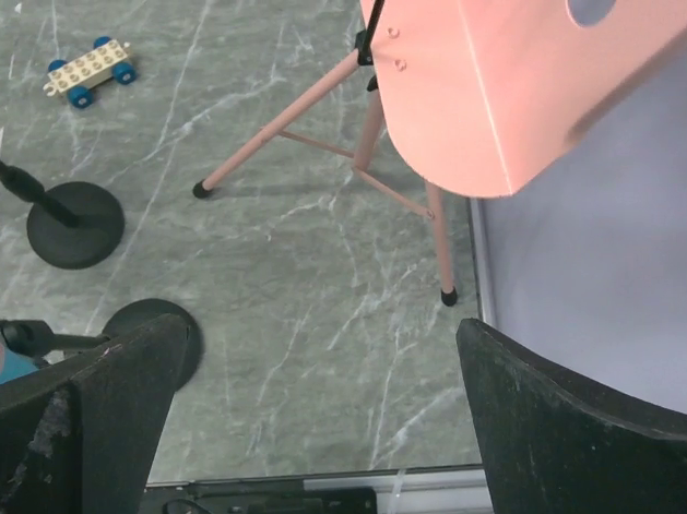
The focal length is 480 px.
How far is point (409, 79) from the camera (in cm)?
16.6
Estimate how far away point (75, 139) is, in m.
0.61
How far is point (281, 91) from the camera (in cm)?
64.9
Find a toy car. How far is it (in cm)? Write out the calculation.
Pixel: (74, 75)
Opposite edges: (46, 95), (131, 53)
Apparent span = sqrt((131 - 46)^2 + (95 - 53)^2) = 95 px
Real span ≈ 11.9 cm
Distance from the camera = focal length * real span / apparent span = 480 * 11.9 / 95 = 60.1 cm
